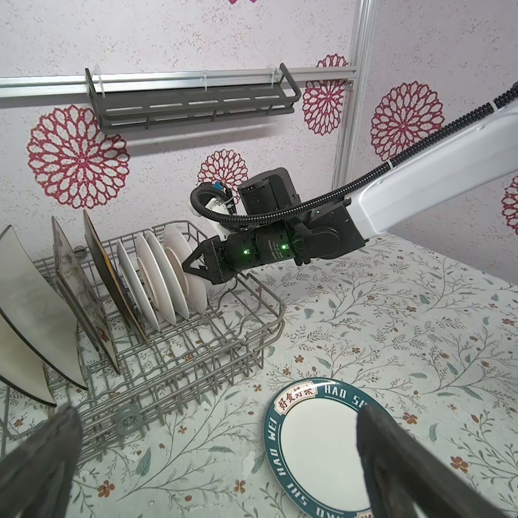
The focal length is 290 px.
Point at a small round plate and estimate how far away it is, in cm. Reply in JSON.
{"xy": [127, 270], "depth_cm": 48.7}
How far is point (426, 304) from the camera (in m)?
0.60
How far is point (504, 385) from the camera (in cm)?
44.5
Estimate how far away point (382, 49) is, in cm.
82.4
